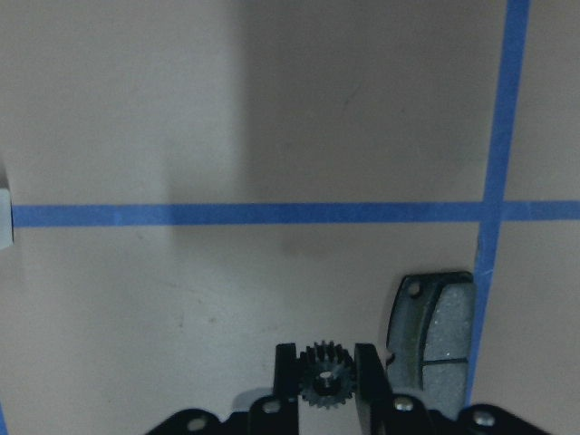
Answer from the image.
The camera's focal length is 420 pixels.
- What's the camera depth reading for the point at (380, 87)? Answer in a sentence.
- It's roughly 0.178 m from the lens.
- What's the distance to the point at (181, 323) from the camera position? Tell me briefly.
- 0.202 m or so.
- Between the point at (294, 72) and the point at (484, 252), which is at greater depth? Tell me briefly.
- the point at (484, 252)
- The point at (425, 152) is how far from the camera? Answer in a sentence.
- It's 0.188 m away.
- Taking depth into account, what's the distance between the point at (380, 87) and the point at (294, 72)? Tell me briefly.
- About 0.037 m, straight-line.
- From this vantage point, how far off is the point at (449, 401)? Tell me briefly.
- Depth: 0.218 m.
